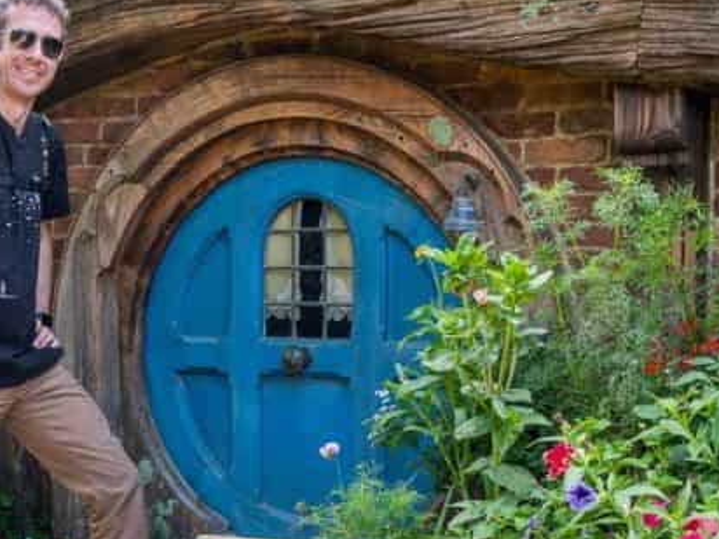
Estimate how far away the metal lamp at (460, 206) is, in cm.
533.8
